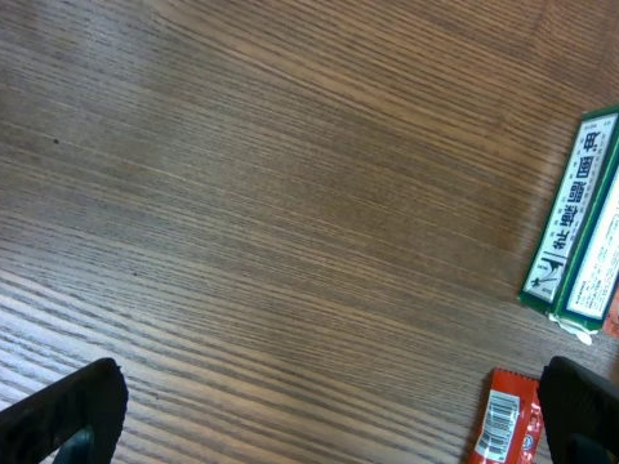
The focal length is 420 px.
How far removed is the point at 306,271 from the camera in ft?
0.638

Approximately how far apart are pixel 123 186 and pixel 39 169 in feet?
0.116

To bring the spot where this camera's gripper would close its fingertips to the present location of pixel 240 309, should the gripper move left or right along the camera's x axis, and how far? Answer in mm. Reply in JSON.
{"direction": "left", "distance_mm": 36}

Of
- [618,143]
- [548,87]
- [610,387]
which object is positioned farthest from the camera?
[548,87]

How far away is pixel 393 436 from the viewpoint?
0.204 metres

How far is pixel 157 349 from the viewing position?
0.196 m

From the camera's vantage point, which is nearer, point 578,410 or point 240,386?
point 578,410

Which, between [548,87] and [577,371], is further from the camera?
[548,87]

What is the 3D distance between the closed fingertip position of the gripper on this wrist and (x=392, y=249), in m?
0.108

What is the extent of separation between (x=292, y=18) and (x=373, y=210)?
9.2 centimetres

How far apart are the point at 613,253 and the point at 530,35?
0.344ft

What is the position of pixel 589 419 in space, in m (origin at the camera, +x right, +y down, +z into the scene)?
(0.052, 0.035, 0.074)

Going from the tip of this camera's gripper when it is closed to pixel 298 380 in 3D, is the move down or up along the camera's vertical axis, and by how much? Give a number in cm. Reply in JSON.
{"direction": "down", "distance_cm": 3.7}

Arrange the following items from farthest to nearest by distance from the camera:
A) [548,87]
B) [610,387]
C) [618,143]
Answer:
[548,87], [618,143], [610,387]

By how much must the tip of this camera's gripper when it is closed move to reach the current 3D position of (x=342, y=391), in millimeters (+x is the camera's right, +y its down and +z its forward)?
(11, 43, 106)

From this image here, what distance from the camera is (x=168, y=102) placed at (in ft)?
0.607

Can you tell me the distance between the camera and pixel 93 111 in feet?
0.605

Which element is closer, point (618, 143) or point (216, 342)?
point (618, 143)

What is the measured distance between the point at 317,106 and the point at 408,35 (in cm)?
5.2

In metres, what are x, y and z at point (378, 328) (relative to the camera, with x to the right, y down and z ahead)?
(0.033, 0.046, 0.198)

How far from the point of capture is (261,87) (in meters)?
0.185

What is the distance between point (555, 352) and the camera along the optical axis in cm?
20.3

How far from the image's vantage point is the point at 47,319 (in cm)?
19.3

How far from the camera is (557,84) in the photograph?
18.9 centimetres

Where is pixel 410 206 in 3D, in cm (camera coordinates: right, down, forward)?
(4.7, -1.2, 19.3)

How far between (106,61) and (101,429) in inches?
6.05

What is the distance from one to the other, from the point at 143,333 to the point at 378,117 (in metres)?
0.145
